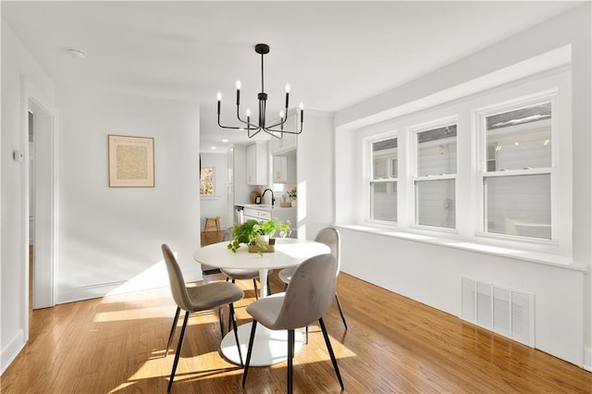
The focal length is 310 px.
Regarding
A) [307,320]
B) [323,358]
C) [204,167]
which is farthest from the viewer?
[204,167]

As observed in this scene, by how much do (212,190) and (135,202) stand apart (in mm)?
5496

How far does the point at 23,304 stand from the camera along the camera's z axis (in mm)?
2443

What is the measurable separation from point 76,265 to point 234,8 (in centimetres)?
327

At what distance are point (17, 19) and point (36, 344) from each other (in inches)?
96.5

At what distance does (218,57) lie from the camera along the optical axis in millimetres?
2773

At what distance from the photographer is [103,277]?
143 inches

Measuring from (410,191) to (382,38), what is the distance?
2125mm

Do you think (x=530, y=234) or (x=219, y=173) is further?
(x=219, y=173)

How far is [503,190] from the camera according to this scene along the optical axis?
9.76 ft

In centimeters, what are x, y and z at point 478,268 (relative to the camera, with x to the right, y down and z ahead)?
(166, 65, 280)

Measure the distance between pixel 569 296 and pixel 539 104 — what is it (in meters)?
1.62

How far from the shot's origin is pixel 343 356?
2262 mm

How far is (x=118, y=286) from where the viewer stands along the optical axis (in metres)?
3.72

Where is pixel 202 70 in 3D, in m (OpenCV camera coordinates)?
(-0.94, -1.26, 3.07)

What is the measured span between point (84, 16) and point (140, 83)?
4.29ft

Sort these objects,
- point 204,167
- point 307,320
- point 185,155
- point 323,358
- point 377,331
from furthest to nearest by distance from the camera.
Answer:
point 204,167 > point 185,155 > point 377,331 > point 323,358 > point 307,320

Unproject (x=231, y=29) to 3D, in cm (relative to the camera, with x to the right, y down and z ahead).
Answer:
(-48, -125, 229)

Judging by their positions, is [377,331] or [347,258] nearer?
[377,331]

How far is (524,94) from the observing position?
8.93ft

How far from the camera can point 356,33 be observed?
237cm

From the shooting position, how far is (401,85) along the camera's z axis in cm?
352
